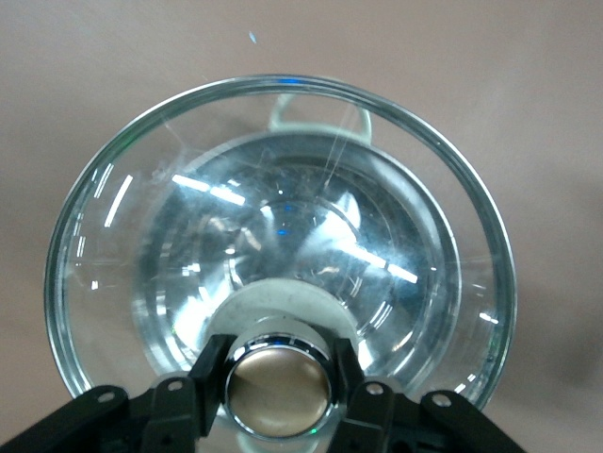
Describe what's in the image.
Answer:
A black gripper holds the round, shiny-rimmed knob of a clear glass lid, with a shiny metal pot with a pale handle visible beneath it on a plain beige-pink surface.
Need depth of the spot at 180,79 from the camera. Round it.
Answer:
Roughly 35 centimeters.
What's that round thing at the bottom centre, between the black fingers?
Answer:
the lid's knob
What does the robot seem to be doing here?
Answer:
It seems to be lifting a glass lid off a pot or putting it on.
